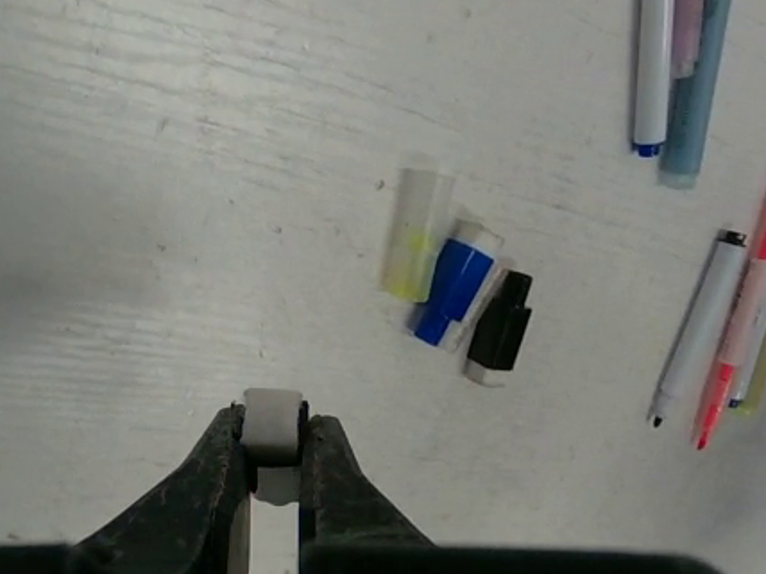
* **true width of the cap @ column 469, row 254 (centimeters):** 1.5
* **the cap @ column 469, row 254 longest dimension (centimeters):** 3.9
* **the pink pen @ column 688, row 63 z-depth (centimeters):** 22.9
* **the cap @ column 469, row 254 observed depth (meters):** 0.217
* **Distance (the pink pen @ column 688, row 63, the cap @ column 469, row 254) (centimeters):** 10.0
